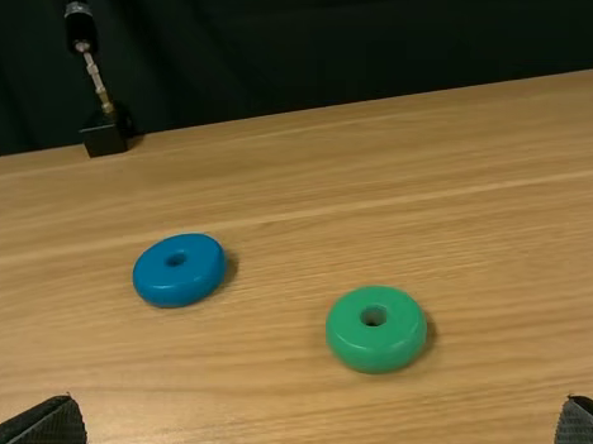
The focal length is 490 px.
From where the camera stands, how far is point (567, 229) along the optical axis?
34.8 centimetres

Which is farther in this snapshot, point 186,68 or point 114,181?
point 186,68

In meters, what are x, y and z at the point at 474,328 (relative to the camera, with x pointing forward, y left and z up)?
(0.287, -0.106, -0.064)

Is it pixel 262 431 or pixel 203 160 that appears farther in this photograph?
pixel 203 160

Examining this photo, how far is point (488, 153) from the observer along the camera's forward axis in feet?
1.494

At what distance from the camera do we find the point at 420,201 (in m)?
0.408

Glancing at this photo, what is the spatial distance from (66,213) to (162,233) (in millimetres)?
123

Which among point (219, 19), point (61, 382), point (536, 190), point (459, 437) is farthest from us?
point (219, 19)

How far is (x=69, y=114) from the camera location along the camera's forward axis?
0.737 meters

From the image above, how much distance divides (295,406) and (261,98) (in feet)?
1.770

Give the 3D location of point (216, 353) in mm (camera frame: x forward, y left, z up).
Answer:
(304, 50, -82)

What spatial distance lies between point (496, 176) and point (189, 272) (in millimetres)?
270

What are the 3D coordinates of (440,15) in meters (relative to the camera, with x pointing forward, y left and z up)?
(0.638, -0.186, 0.267)

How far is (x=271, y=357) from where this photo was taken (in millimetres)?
293

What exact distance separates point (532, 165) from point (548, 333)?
0.202 meters

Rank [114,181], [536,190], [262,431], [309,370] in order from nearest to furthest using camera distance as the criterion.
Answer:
[262,431], [309,370], [536,190], [114,181]

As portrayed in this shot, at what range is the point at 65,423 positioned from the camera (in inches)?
3.51

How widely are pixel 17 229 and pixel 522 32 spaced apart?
2.090 ft

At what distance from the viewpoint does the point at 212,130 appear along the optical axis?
59.8 centimetres

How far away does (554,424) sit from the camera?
0.229 metres

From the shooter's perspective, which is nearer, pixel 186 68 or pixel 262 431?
pixel 262 431

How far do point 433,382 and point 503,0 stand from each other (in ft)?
1.803

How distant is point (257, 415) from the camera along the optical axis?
26.2 cm
